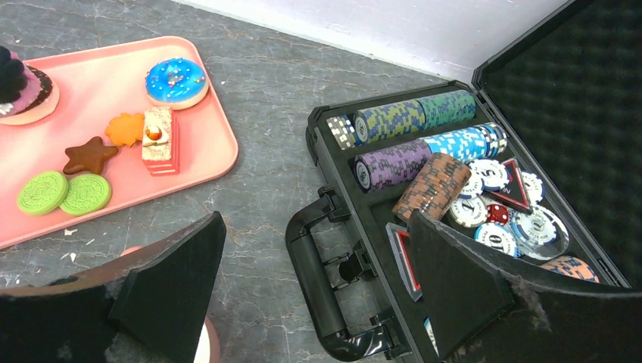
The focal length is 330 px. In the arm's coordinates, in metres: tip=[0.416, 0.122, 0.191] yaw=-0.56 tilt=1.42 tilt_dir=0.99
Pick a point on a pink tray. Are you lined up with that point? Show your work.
Pink tray: at (97, 75)
Where the gripper would land, going straight down: (289, 297)
Gap right in the image: about -0.243 m
Gap up in the image: about 0.244 m
Image right, in the arm's axes = (cos(yaw), sin(yaw)) = (cos(-0.56), sin(-0.56)) = (0.847, -0.531)
Image up, in the arm's axes = (-sin(yaw), cos(yaw)) = (0.531, 0.847)
Move = gap right * image right + gap up * image up = -0.243 * (0.847, -0.531) + 0.244 * (0.531, 0.847) = (-0.076, 0.336) m
Target = tip + move = (0.416, 0.122) + (-0.076, 0.336) = (0.340, 0.458) m
Distance to move = sqrt((-0.076)^2 + 0.336^2) = 0.344 m
Lined up (within 0.02 m)? 0.344 >= 0.02, so no
